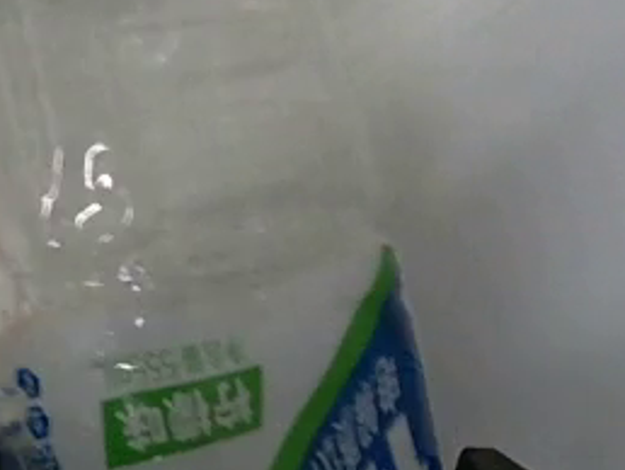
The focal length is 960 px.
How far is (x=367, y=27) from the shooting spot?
20.7 centimetres

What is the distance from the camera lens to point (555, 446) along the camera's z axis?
20.2 centimetres

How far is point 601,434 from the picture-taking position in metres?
0.204

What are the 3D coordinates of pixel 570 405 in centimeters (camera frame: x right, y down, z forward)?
(5.5, 3.7, 20.4)

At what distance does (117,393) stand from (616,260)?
0.126m

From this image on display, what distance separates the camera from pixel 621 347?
0.681ft

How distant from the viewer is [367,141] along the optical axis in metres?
0.204

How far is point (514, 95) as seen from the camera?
0.211 meters

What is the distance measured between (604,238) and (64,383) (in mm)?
130

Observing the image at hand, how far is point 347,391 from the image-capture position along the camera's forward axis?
0.131 metres

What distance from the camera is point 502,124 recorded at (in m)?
0.210

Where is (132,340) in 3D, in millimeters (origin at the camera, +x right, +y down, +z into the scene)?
(-24, 14, 127)

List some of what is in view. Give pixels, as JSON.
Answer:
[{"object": "clear bottle", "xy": [190, 325]}]
